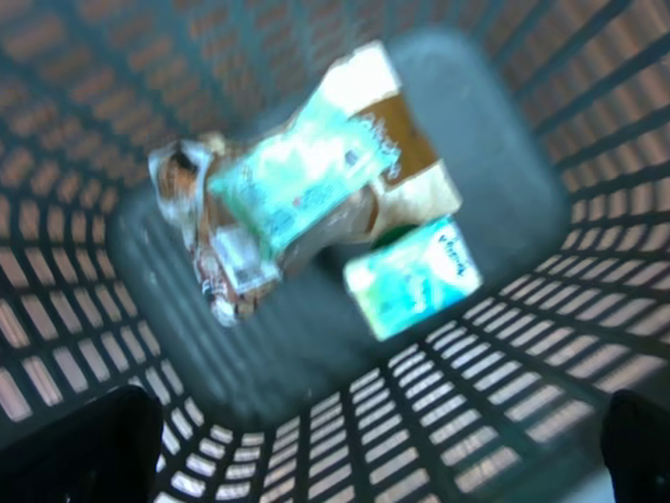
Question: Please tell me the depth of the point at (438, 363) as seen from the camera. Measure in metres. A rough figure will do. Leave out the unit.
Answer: 0.31

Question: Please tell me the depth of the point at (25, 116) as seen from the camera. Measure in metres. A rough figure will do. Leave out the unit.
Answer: 0.25

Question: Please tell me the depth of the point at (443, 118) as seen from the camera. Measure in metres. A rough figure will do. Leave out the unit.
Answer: 0.40

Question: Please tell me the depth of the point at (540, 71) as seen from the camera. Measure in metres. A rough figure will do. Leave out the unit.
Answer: 0.33

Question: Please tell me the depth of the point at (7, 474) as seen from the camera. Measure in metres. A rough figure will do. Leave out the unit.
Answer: 0.07

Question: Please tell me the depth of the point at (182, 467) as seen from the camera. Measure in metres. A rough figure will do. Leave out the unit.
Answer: 0.30

